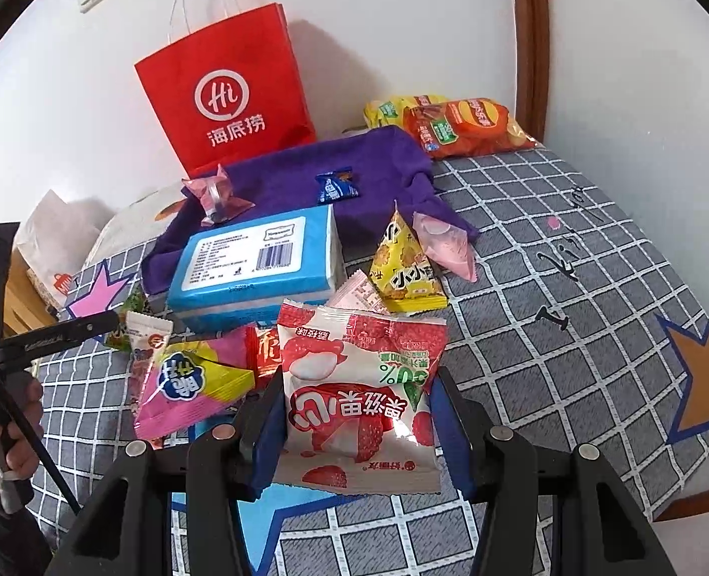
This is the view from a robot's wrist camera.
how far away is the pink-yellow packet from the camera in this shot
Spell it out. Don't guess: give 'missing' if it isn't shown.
one hundred eighty-four millimetres

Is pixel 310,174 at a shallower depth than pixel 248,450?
no

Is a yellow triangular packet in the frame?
yes

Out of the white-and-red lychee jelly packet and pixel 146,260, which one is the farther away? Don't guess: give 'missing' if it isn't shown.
pixel 146,260

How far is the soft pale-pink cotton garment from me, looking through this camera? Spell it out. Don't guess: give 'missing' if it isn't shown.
missing

